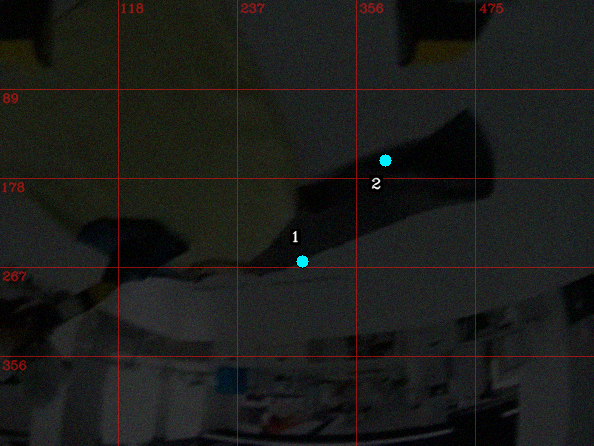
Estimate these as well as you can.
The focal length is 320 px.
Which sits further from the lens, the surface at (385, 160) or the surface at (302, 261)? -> the surface at (302, 261)
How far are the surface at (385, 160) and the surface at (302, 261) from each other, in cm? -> about 22.5 centimeters
